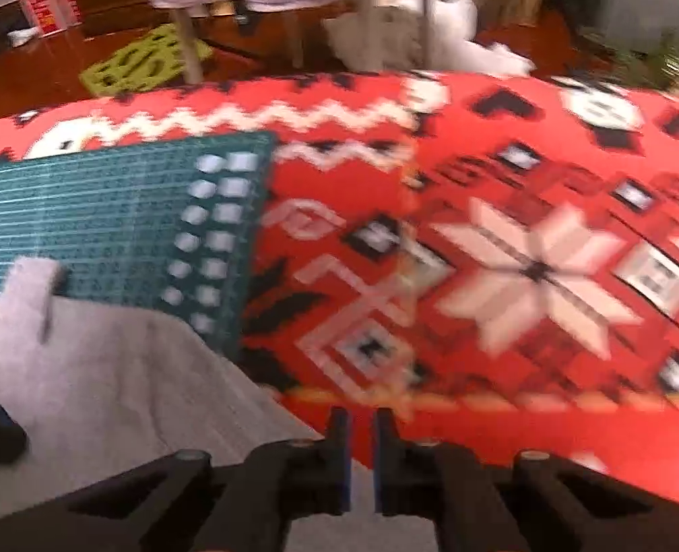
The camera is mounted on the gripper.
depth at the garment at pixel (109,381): 207 millimetres.
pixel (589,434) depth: 171 millimetres.
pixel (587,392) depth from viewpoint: 180 millimetres.
